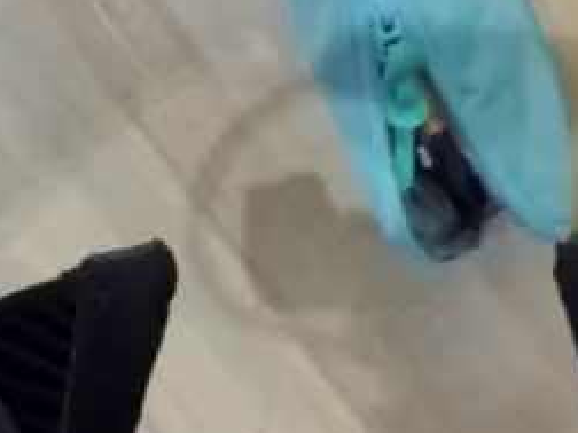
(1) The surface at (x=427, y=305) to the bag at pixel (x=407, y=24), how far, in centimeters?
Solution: approx. 16.1 cm
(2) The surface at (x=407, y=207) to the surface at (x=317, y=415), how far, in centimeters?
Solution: approx. 14.7 cm
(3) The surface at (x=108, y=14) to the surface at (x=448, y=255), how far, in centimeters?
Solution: approx. 18.5 cm
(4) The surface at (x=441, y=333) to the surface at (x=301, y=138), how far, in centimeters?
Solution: approx. 11.5 cm
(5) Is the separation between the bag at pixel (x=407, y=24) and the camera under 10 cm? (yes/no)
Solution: no
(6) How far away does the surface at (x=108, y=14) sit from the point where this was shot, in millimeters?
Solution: approx. 380 mm
